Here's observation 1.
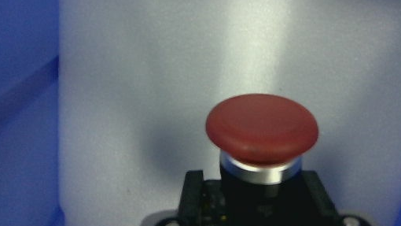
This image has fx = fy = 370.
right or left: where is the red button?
right
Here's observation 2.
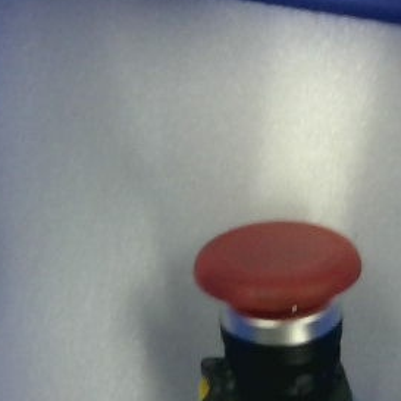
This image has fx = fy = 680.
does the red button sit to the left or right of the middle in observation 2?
right
